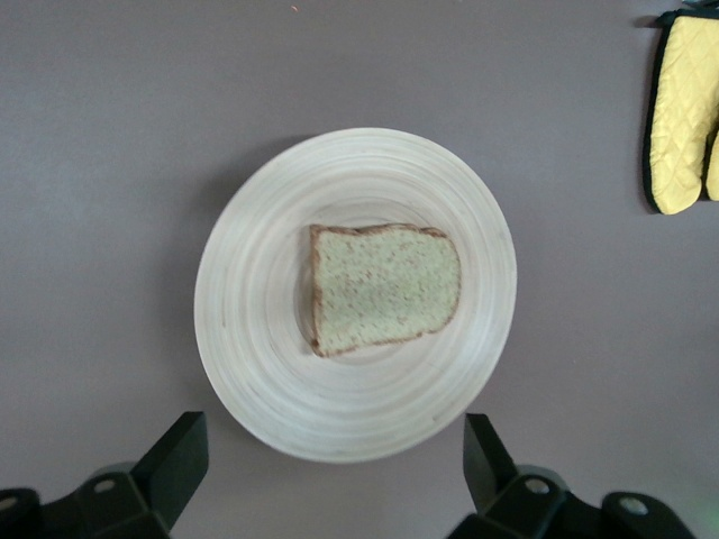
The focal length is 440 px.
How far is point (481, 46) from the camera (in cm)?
42.4
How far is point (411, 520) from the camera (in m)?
0.50
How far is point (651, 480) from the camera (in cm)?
65.9
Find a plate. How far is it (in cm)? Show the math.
Location: (363, 404)
Edges: (355, 129), (355, 460)
Span in the image = 460 − 129 = 331 px
True span ≈ 30.2 cm
Depth = focal length × true span ÷ span in the image = 440 × 30.2 ÷ 331 = 40.1 cm
